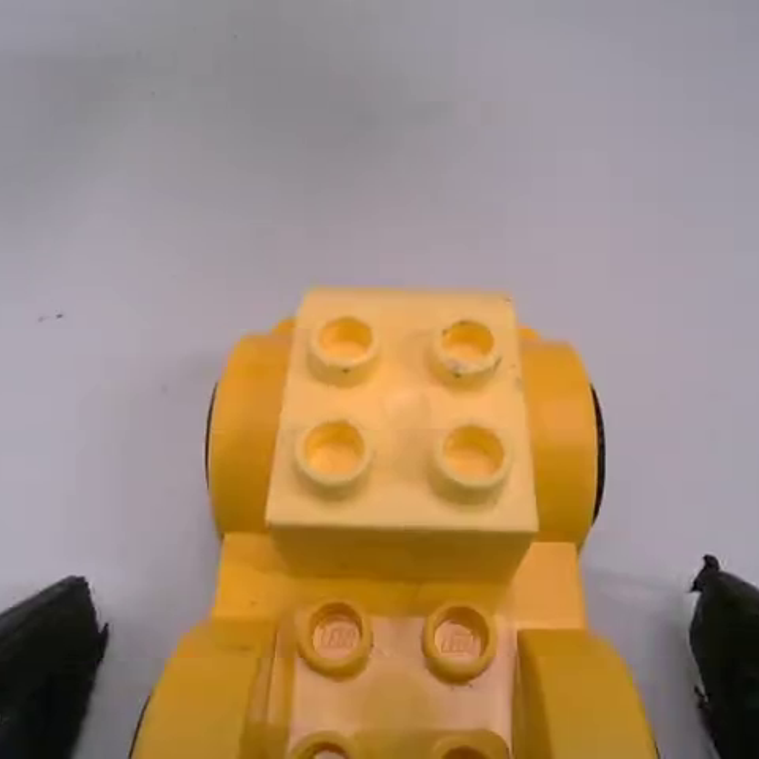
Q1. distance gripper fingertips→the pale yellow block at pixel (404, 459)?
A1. 3.0 centimetres

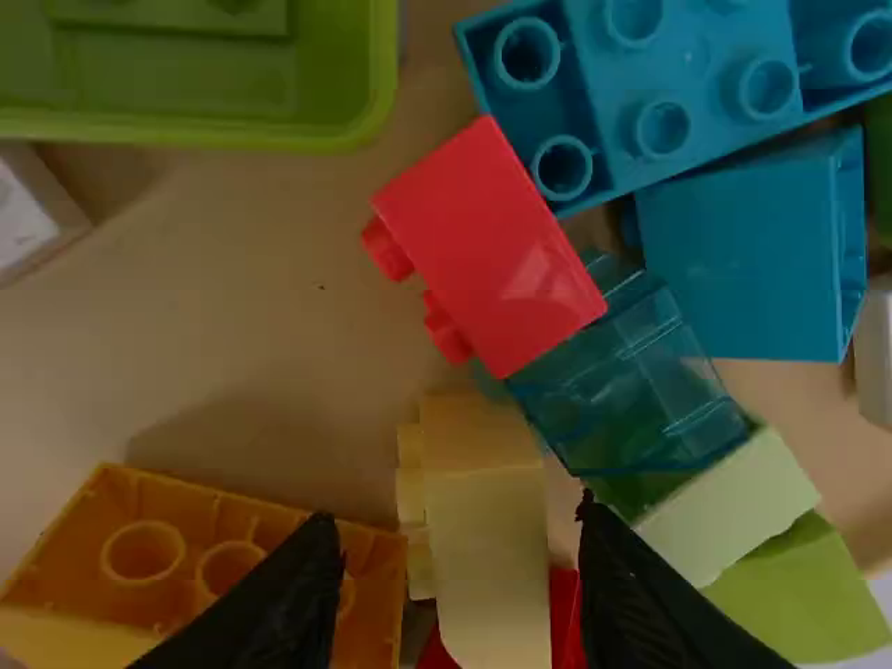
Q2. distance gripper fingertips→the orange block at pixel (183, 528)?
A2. 5.8 centimetres

